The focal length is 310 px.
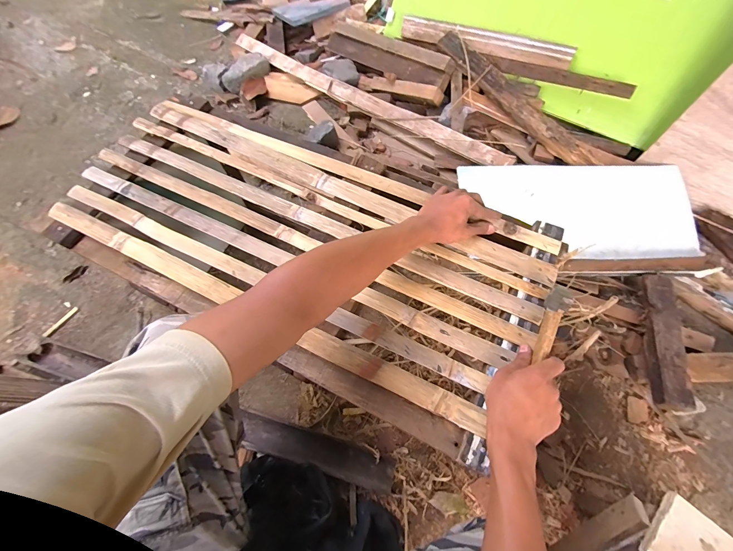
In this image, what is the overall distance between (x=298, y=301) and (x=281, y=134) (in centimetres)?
53.6

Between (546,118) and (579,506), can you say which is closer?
(579,506)

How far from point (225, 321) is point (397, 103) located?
1.062 meters

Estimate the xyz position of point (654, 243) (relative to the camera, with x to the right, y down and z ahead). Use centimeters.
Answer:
(75.2, -8.4, 81.4)

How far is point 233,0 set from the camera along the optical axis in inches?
57.67

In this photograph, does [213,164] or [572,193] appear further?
[572,193]

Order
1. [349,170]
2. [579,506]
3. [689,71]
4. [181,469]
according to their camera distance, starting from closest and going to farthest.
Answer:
[181,469] → [349,170] → [579,506] → [689,71]

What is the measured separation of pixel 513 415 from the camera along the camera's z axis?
1.202ft

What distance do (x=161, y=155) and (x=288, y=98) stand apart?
29.99 inches

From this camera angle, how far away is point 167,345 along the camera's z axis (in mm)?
236

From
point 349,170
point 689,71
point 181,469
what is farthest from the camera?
point 689,71

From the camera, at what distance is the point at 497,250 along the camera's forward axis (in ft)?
1.676

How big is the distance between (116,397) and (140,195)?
50.9cm

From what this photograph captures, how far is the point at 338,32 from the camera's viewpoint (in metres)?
1.220

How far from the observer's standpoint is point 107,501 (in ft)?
0.647

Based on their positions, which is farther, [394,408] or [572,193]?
[572,193]

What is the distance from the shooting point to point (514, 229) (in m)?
0.527

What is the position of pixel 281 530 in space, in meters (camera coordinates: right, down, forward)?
(-0.157, 0.466, 0.571)

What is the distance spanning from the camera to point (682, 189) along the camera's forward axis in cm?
84.4

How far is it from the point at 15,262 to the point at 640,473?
1737mm

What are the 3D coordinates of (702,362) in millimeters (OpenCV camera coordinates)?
(778, 200, 722)

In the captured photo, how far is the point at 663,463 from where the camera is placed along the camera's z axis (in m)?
0.698

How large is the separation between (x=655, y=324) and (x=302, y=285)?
84.3 cm
